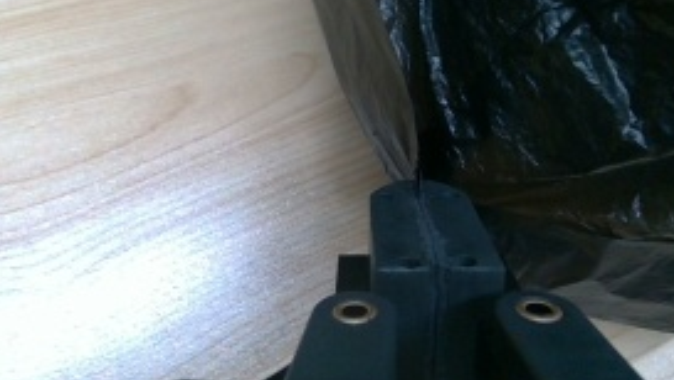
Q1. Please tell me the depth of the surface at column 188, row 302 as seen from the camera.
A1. The estimated depth of the surface at column 188, row 302 from the camera is 13.6 centimeters.

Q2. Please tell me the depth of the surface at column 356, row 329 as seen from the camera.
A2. The estimated depth of the surface at column 356, row 329 from the camera is 6.9 centimeters.

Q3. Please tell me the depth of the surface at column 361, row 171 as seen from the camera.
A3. The estimated depth of the surface at column 361, row 171 from the camera is 15.9 centimeters.

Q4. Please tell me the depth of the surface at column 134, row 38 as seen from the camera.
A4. The estimated depth of the surface at column 134, row 38 from the camera is 17.3 centimeters.

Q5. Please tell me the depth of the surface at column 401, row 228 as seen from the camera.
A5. The estimated depth of the surface at column 401, row 228 from the camera is 9.1 centimeters.

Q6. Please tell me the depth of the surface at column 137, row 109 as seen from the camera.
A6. The estimated depth of the surface at column 137, row 109 from the camera is 16.0 centimeters.

